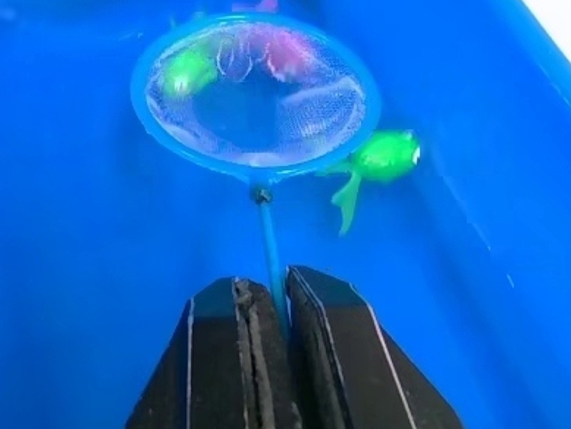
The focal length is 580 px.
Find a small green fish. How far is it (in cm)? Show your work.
Position in the image: (191, 69)
Edges: (176, 55), (198, 90)
Apparent span = sqrt((198 - 176)^2 + (90 - 55)^2) = 41 px
Physical span ≈ 1.2 cm
Depth = focal length * physical span / apparent span = 580 * 1.2 / 41 = 17.0 cm
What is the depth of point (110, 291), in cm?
16.4
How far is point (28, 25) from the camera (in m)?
0.207
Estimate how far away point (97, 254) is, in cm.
16.9
